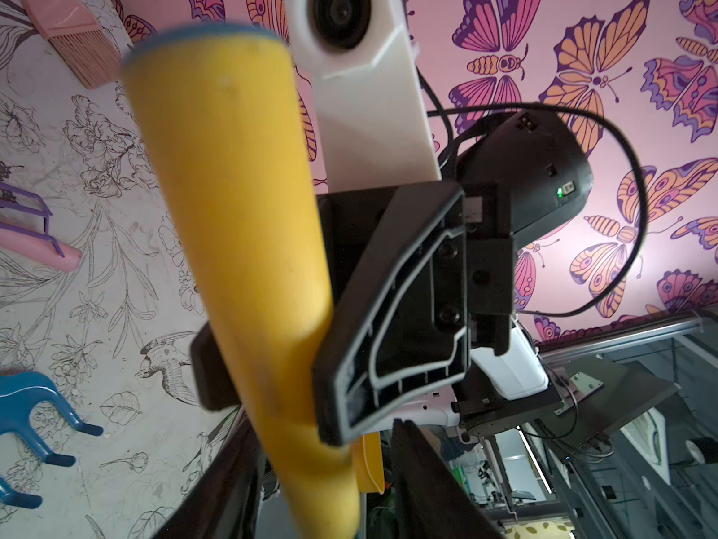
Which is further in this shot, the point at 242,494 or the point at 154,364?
the point at 154,364

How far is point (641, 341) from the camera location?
0.663m

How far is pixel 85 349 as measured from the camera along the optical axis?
0.971 ft

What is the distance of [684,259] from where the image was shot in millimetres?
641

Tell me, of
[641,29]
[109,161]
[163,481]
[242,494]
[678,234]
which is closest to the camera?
[242,494]

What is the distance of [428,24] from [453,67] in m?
0.077

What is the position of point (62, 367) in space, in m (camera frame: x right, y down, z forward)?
(-0.293, 0.090, 0.271)

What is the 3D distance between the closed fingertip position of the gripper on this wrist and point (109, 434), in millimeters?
344

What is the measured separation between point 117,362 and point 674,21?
91.6cm

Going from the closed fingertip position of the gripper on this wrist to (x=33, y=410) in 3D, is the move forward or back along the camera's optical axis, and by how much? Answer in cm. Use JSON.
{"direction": "forward", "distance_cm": 14.8}

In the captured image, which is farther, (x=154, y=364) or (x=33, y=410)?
(x=154, y=364)

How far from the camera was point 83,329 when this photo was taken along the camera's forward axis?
0.299m

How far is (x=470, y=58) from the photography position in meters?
0.538

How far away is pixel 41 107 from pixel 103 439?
360 mm

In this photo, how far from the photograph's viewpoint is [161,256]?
426 mm

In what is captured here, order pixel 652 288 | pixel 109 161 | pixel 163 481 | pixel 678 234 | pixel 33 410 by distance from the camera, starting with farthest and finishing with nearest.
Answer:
pixel 652 288
pixel 678 234
pixel 109 161
pixel 163 481
pixel 33 410

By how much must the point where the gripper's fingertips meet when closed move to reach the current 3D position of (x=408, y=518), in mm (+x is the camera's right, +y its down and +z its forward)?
(22, 13, -13)

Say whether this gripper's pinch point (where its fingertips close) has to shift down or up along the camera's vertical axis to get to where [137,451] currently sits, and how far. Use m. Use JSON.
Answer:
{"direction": "down", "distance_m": 0.143}

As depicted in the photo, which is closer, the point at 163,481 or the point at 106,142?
the point at 163,481

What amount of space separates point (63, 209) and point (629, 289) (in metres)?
0.957

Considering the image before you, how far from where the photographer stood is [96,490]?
27.3 cm

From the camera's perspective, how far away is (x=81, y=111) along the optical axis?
0.362m

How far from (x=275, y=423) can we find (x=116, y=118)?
55.1cm

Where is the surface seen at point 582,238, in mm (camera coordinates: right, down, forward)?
(431, -58, 632)

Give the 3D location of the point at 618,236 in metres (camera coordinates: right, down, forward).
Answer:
(0.494, -0.059, 0.629)

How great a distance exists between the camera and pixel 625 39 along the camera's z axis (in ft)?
1.720

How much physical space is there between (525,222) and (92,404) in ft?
1.353
